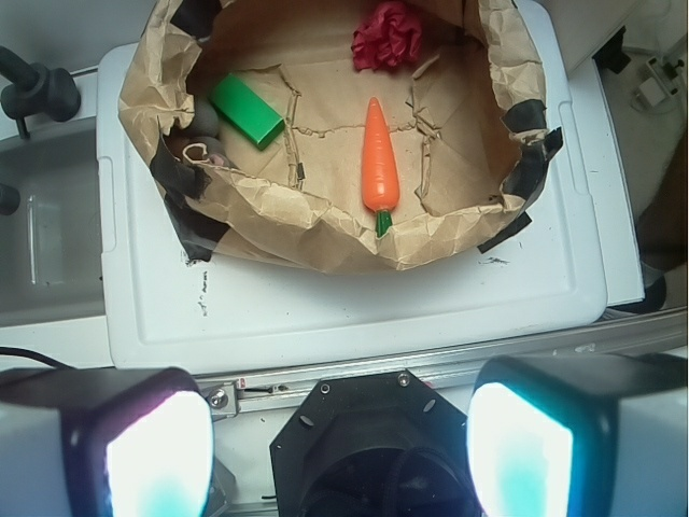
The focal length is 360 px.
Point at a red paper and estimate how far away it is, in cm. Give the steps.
Position in the image: (388, 33)
Opposite edges: (353, 36), (422, 36)
Size in the image = 422 − 353 = 69 px
Actual size ≈ 5.7 cm
Depth = focal length × actual size ÷ size in the image = 360 × 5.7 ÷ 69 = 29.7 cm
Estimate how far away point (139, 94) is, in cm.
20.6
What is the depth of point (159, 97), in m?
0.21
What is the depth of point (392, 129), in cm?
29.8
